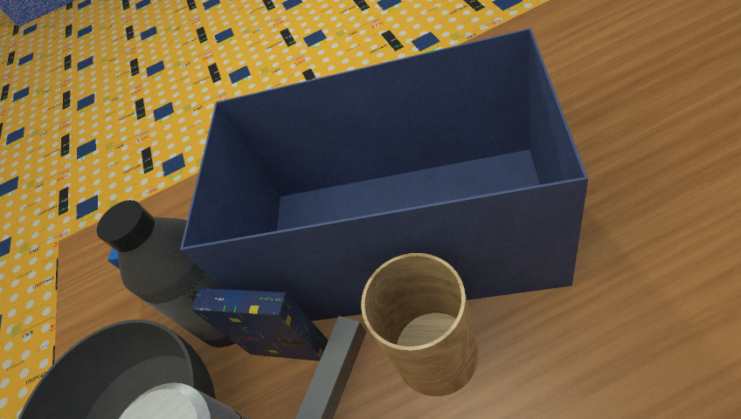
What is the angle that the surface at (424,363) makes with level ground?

90°

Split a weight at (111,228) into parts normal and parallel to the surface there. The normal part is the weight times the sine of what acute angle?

90°

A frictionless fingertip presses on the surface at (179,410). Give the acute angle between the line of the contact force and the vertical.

0°

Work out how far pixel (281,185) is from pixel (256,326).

166 mm

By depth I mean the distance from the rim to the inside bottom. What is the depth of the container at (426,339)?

83 mm

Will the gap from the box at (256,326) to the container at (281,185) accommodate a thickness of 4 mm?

Yep

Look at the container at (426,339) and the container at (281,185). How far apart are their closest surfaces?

7 mm

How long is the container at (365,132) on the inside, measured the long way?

230 mm

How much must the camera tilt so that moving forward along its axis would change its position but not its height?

51°

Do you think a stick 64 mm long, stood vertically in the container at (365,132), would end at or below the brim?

Yep

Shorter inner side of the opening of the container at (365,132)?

129 mm

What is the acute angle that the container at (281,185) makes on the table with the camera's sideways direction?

2°

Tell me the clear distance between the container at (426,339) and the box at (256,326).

51 mm

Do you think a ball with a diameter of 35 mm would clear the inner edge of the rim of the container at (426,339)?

Yep

